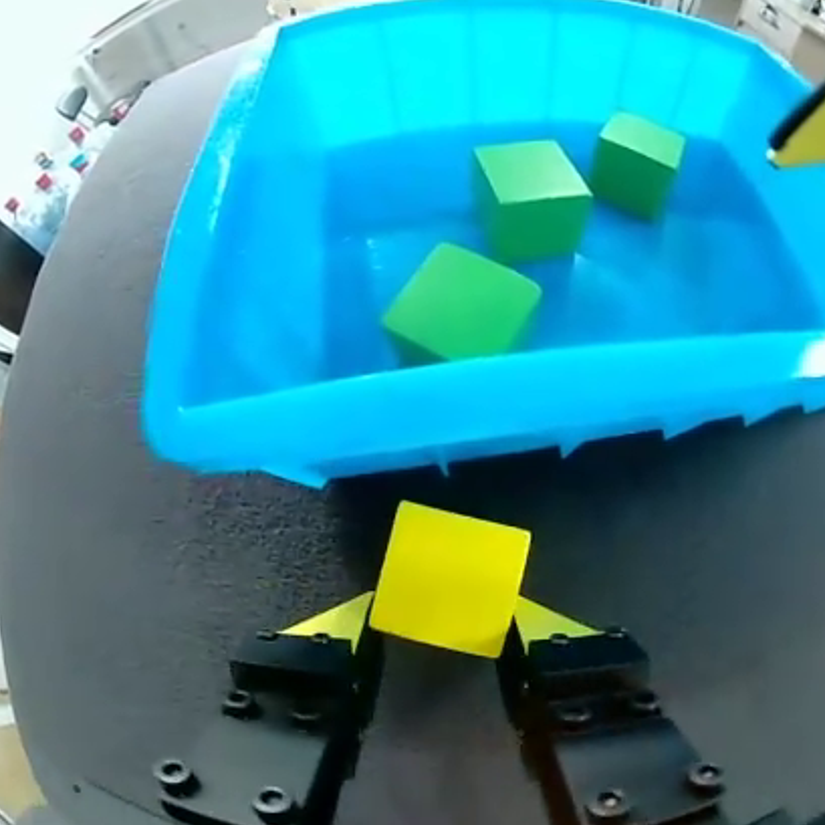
> Plotting raw top-origin pixel (x, y) centers on a standard y-up chart, which point sits nearer the chart's bottom, the yellow cube seen at (452,565) or the small green cube seen at (636,156)?
a. the yellow cube
b. the small green cube
b. the small green cube
> If the camera were level and pointing due south, would the small green cube seen at (636,156) be toward the west or east?
a. west
b. east
a. west
> If this image were shown on a transparent display and viewed from its back, is the small green cube seen at (636,156) to the left or right of the yellow cube seen at (452,565)?
a. left
b. right
a. left
